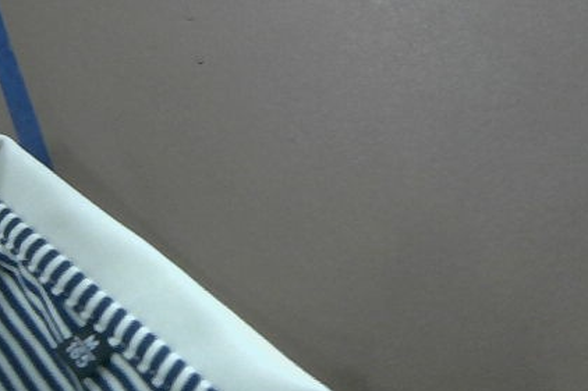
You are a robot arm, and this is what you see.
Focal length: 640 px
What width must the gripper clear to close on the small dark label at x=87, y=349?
1.3 cm
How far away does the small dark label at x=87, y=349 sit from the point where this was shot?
20.6 cm
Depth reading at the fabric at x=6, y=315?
22.2 cm
